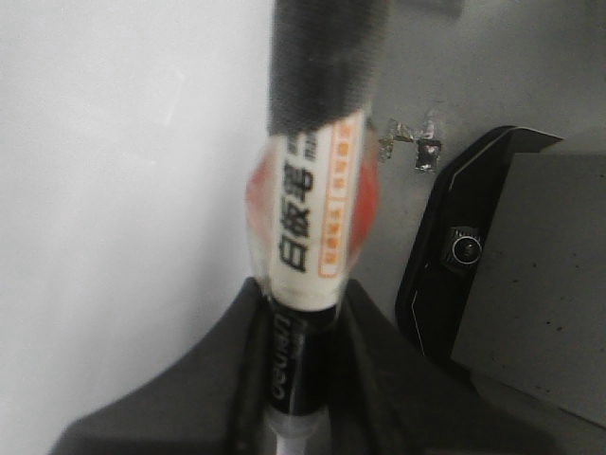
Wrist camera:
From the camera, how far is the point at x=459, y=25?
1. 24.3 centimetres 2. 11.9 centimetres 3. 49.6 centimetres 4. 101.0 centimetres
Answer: 4
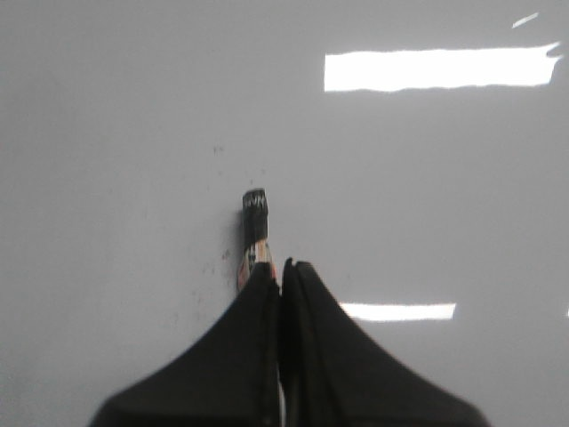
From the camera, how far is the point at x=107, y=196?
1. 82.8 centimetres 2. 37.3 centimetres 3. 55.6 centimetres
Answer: 2
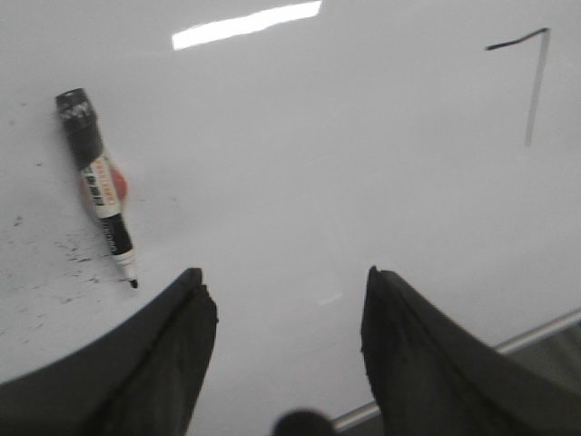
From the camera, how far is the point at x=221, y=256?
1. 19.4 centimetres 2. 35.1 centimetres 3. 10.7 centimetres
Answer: 2
